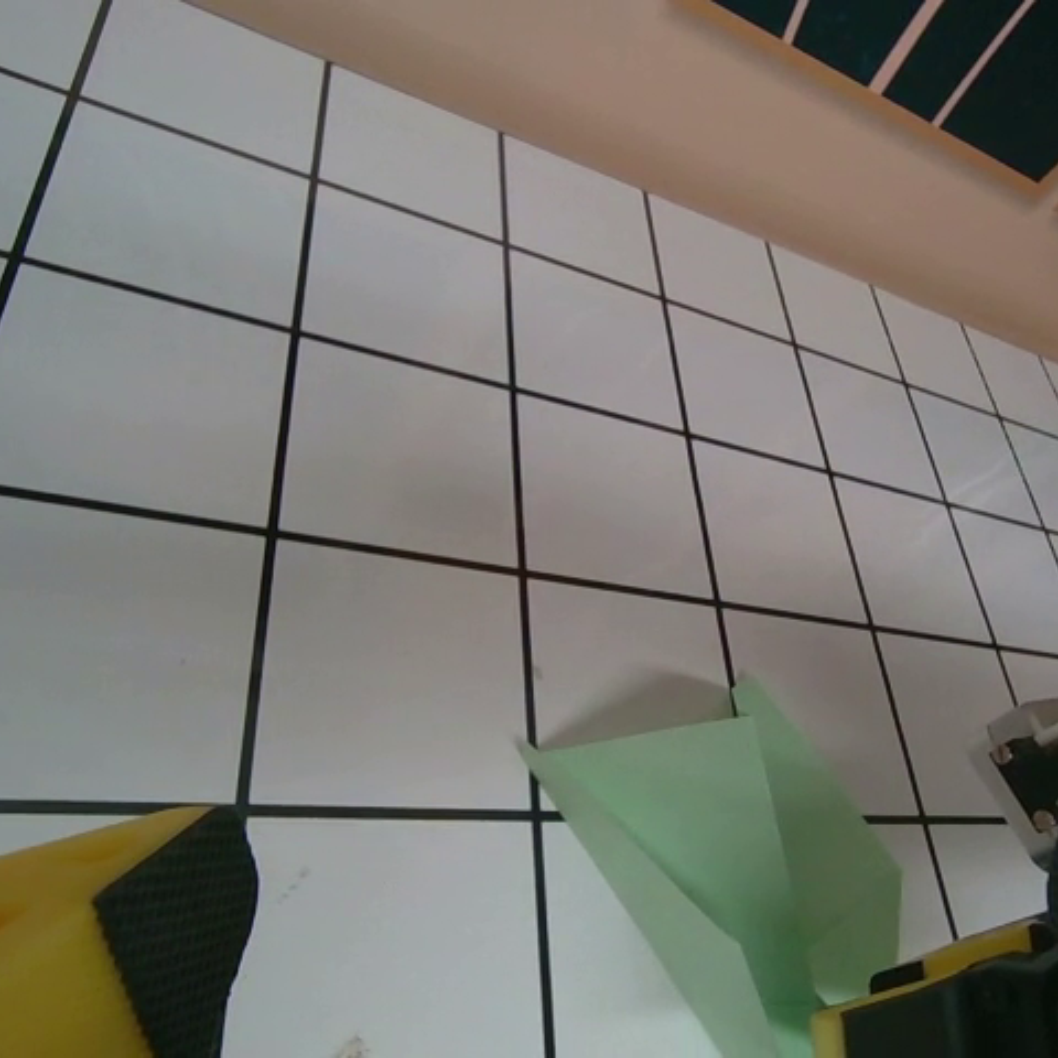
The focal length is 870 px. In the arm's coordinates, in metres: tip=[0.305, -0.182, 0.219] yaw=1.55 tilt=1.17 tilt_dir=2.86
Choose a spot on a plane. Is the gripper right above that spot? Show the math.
Plane: at (721, 847)
Where the gripper would land: (256, 1042)
Offset right in the image ≈ 0.158 m
Offset up in the image ≈ 0.076 m
Image right, in the arm's axes = (cos(yaw), sin(yaw)) = (cos(1.55), sin(1.55)) = (0.021, 1.000)
Image up, in the arm's axes = (-sin(yaw), cos(yaw)) = (-1.000, 0.021)
Move = offset right × image right + offset up × image up = 0.158 × (0.021, 1.000) + 0.076 × (-1.000, 0.021) = (-0.073, 0.160) m
Target = tip + move = (0.305, -0.182) + (-0.073, 0.160) = (0.232, -0.022) m
Length of the move = √((-0.073)² + 0.160²) = 0.176 m
Lined up (within 0.02 m)? 0.176 ≥ 0.02, so no
